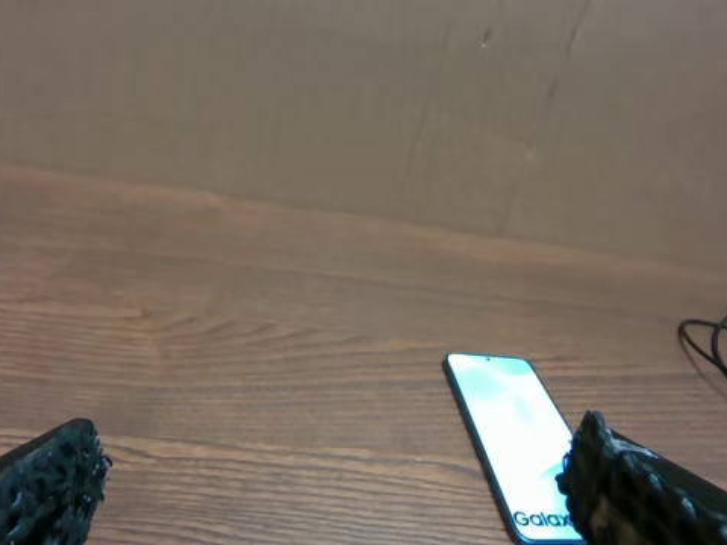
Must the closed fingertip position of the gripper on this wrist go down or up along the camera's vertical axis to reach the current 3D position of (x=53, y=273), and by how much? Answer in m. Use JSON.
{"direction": "up", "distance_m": 0.033}

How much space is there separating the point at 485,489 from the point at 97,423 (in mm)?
236

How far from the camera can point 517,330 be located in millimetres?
468

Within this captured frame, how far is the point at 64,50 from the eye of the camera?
1.605 feet

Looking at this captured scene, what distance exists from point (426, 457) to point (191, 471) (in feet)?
0.470

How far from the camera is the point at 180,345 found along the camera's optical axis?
0.353m

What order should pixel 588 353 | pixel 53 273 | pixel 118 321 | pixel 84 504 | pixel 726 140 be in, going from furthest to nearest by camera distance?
pixel 726 140 > pixel 588 353 > pixel 53 273 > pixel 118 321 > pixel 84 504

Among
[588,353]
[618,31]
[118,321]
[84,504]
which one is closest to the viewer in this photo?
[84,504]

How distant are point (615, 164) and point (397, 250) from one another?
312 millimetres

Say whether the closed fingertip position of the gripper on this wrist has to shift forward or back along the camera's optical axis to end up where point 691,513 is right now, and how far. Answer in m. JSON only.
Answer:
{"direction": "back", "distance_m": 0.027}

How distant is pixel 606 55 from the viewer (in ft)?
1.858

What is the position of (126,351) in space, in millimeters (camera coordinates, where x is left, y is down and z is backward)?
(166, 56, -336)

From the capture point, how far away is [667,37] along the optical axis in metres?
0.564

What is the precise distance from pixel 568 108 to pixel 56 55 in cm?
56.8

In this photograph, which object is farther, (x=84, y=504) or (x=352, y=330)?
(x=352, y=330)

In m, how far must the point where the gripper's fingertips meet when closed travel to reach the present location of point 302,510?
0.196

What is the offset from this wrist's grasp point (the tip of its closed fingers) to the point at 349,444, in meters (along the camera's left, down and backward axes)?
(0.004, 0.075, -0.216)

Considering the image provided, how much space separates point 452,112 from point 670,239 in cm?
37.9

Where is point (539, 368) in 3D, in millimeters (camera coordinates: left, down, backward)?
(-150, 82, -425)

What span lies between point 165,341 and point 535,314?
0.351m

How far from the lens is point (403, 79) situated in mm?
550

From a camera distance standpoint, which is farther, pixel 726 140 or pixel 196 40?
pixel 726 140

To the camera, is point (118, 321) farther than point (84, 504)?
Yes

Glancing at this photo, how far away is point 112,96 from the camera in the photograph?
1.694 ft

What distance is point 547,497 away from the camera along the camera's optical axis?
0.980ft

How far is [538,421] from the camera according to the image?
0.352 m

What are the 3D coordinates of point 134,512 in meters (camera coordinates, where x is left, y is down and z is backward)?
(0.116, 0.121, -0.242)
